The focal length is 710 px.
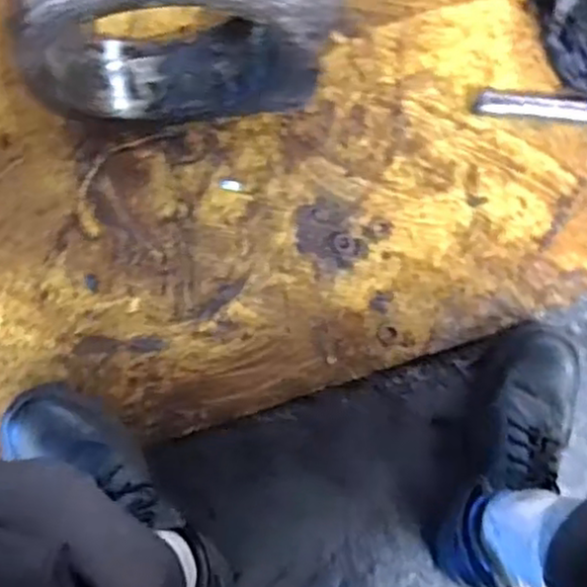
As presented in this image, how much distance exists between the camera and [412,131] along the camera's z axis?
768 millimetres

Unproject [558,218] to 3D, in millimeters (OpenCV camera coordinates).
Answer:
(289, -80, 779)

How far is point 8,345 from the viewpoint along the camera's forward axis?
2.287 feet

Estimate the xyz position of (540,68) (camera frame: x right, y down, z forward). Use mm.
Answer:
(269, -244, 790)

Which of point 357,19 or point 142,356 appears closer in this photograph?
point 142,356

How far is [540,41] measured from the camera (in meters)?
0.794

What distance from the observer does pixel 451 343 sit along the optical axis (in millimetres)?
747

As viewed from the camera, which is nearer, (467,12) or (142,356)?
(142,356)

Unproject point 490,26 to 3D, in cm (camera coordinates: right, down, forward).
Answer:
(21.3, -28.6, 78.4)

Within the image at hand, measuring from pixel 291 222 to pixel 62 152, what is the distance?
9.46 inches

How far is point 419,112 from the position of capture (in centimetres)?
77.0

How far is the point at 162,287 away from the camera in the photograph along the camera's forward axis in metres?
0.720

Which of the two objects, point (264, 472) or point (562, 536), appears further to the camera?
point (264, 472)

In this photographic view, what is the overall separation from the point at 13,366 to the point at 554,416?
54.0 centimetres

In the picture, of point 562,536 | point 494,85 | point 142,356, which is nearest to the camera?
point 562,536

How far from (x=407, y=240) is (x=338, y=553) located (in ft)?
1.087

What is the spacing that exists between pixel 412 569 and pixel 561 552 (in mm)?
192

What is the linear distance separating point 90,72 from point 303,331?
12.67 inches

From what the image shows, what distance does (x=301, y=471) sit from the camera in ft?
2.358

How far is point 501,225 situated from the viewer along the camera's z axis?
0.768 m

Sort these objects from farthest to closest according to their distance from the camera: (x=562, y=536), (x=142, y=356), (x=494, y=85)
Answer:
(x=494, y=85) > (x=142, y=356) > (x=562, y=536)

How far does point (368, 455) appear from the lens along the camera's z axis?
0.728m

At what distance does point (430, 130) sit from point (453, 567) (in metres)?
0.451
